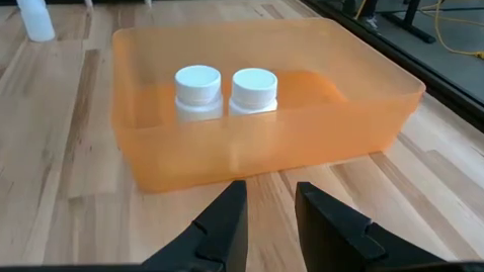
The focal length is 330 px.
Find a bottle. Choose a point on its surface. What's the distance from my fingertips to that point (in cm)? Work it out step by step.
Where the fingertips would meet: pixel (275, 194), depth ≈ 10.9 cm
Bottle: pixel (30, 1), depth ≈ 43.9 cm
Forward = object depth − fingertip depth = 43.9 − 10.9 = 33.0 cm
Right of the fingertips ≈ -29.7 cm
Down from the fingertips ≈ -20.3 cm
Total distance = √(forward² + right² + down²) = √(33.0² + (-29.7)² + (-20.3)²) = 48.8 cm
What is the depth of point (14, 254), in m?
0.210
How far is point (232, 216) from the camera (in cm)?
7.9
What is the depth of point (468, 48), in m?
2.700
